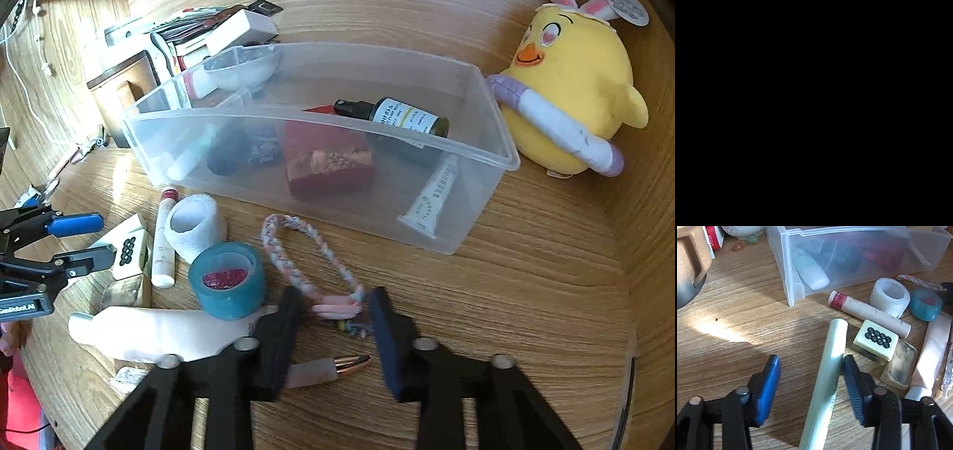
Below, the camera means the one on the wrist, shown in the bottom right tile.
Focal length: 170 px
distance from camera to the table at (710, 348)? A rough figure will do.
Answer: 13cm
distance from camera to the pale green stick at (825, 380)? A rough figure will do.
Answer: 11cm
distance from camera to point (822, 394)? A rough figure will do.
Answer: 10cm
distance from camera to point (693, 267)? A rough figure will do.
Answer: 14cm
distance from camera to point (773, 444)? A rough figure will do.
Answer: 10cm
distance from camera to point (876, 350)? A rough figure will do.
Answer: 12cm
